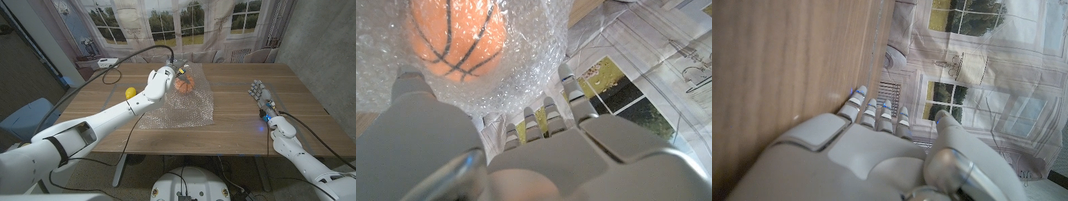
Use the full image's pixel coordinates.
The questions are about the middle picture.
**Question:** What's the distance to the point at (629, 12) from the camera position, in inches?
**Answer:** 17.5

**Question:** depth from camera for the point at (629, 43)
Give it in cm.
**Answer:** 40.8

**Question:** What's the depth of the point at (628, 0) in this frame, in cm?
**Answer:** 47.3

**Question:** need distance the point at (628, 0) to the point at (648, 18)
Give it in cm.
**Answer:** 9.8

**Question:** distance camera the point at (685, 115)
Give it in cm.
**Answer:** 34.4

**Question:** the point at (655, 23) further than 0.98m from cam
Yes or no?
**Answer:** No

